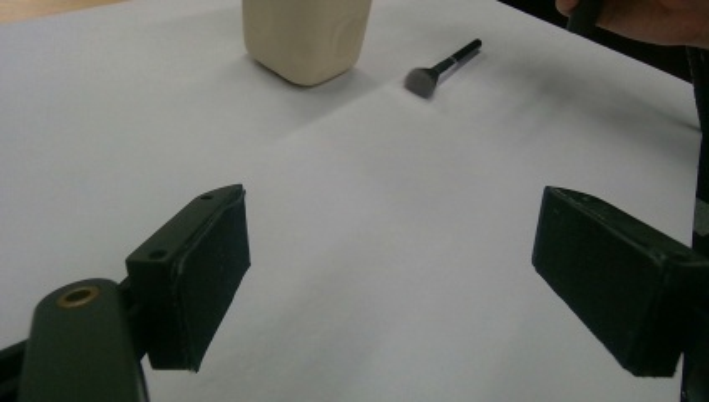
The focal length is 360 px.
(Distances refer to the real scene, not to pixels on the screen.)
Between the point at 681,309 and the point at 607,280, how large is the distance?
1.3 centimetres

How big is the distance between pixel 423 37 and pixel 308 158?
0.25 m

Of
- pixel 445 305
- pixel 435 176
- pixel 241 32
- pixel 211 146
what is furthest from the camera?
pixel 241 32

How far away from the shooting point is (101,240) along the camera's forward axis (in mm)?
180

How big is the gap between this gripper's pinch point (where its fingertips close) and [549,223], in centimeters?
4.5

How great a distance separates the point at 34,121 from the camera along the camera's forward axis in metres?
0.22

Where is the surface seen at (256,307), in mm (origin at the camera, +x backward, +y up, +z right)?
(-173, -50, -47)

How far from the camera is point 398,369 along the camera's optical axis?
16.6cm

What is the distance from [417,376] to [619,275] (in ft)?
0.38

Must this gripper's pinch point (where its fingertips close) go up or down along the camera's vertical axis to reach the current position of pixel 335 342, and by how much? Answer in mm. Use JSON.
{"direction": "down", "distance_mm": 64}

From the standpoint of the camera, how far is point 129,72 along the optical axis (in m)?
0.27

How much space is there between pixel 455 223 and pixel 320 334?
113 millimetres

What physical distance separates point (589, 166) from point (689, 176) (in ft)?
0.34

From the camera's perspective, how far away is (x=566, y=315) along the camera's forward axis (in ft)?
0.66

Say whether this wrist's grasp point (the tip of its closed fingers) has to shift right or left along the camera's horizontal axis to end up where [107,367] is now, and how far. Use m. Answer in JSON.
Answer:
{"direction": "left", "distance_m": 0.043}

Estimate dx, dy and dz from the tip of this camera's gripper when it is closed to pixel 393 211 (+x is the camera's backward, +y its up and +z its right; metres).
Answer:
(-0.118, -0.005, 0.015)

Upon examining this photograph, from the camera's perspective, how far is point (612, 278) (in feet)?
0.25

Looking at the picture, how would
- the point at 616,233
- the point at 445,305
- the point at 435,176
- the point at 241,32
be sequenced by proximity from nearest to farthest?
the point at 616,233, the point at 445,305, the point at 435,176, the point at 241,32

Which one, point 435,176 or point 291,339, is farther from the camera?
point 435,176

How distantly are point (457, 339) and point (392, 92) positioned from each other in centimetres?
21.6

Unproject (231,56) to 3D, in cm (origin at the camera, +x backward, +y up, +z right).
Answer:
(-30.9, 12.4, -10.5)

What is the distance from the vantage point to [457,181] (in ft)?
0.85

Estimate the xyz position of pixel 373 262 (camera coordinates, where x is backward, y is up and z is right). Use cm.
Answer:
(-20.2, -3.4, 1.1)

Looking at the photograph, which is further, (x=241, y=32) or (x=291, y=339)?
(x=241, y=32)

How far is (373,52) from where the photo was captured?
361 millimetres

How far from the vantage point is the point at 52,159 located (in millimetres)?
206

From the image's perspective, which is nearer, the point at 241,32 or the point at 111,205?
the point at 111,205
